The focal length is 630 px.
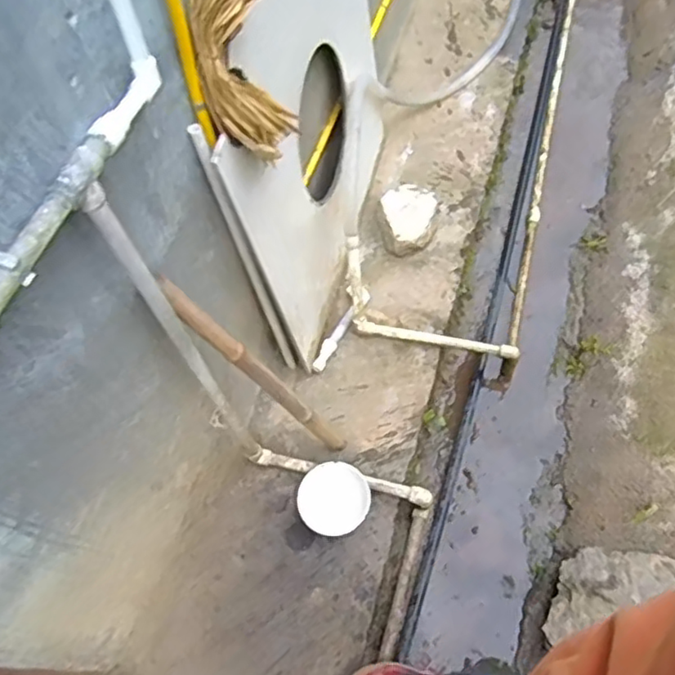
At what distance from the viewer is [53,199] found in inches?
27.67

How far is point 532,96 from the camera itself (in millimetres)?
2244

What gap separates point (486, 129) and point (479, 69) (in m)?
0.341

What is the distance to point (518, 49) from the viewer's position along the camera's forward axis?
2328mm

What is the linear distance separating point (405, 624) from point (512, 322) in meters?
0.854

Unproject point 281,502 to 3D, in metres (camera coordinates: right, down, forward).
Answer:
(-0.128, 0.386, 1.472)

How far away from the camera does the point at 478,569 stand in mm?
1416

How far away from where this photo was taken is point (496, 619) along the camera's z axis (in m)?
1.361

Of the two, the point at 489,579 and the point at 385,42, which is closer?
the point at 489,579

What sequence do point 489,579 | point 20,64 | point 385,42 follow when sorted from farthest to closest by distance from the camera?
point 385,42 → point 489,579 → point 20,64

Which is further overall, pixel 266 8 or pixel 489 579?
pixel 266 8

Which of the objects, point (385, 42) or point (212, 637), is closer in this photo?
point (212, 637)

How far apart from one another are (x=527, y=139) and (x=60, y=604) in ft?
6.249

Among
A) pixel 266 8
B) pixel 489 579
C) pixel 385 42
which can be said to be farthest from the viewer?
pixel 385 42

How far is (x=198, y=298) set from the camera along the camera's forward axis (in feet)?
3.953

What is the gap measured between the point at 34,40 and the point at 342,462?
39.58 inches

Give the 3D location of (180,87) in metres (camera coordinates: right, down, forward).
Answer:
(-0.224, -0.360, 0.956)

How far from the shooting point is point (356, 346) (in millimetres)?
1651

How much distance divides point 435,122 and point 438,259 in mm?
561

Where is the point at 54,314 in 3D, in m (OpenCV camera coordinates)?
(-0.333, -0.026, 0.782)

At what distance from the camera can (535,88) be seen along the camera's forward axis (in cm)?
227.4

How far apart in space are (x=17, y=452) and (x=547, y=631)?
3.540 feet

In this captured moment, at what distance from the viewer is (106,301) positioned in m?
0.885
